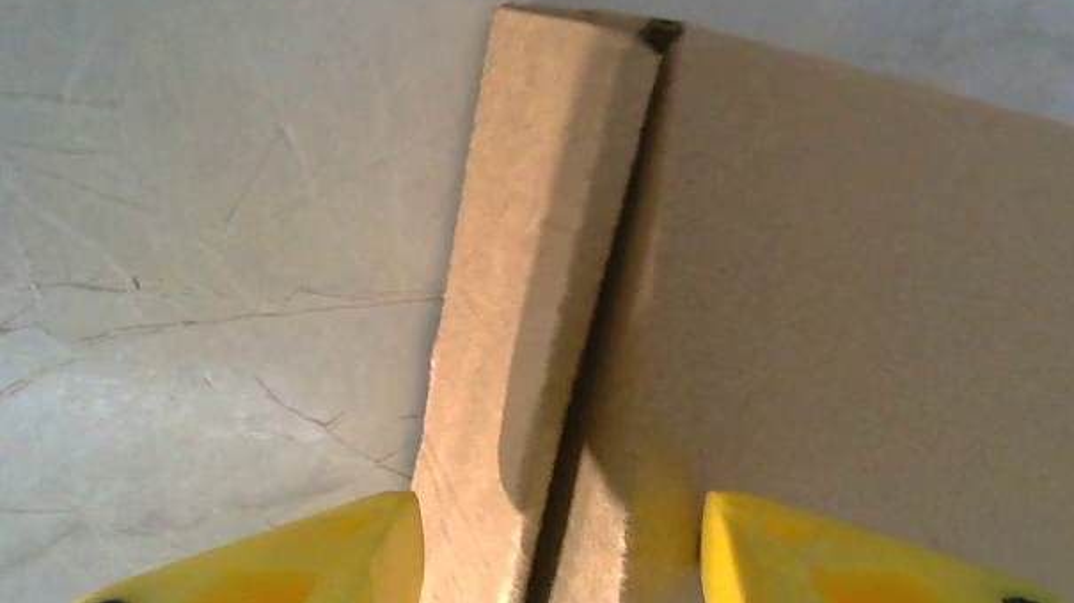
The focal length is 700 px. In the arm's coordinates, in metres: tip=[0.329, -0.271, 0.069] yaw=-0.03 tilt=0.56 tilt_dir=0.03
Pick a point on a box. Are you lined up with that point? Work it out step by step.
Box: at (535, 300)
Where the gripper would land: (557, 522)
Gap right in the picture ≈ 0.004 m
Gap up in the picture ≈ 0.027 m
Picture right, in the arm's axes = (cos(yaw), sin(yaw)) = (cos(-0.03), sin(-0.03)) = (1.000, -0.030)
Picture up, in the arm's axes = (-sin(yaw), cos(yaw)) = (0.030, 1.000)
Move = gap right × picture right + gap up × picture up = 0.004 × (1.000, -0.030) + 0.027 × (0.030, 1.000) = (0.005, 0.027) m
Goal = tip + move = (0.329, -0.271) + (0.005, 0.027) = (0.334, -0.244) m
Distance to move = √(0.005² + 0.027²) = 0.027 m
Lined up (within 0.02 m)? 0.027 ≥ 0.02, so no
